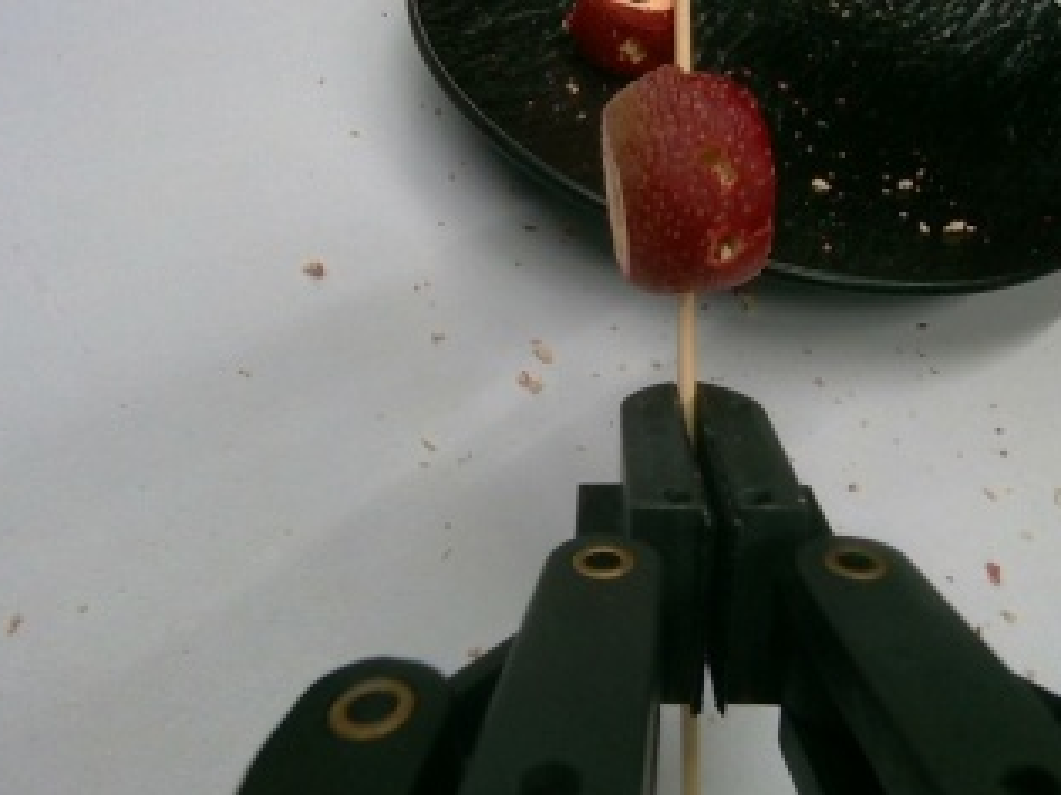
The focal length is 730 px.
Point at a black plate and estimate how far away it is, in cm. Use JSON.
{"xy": [975, 153], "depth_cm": 20.4}
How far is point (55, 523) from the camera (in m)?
0.122
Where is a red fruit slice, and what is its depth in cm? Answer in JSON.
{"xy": [692, 183], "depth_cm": 8.5}
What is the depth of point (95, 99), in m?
0.179
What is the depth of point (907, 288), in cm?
15.3
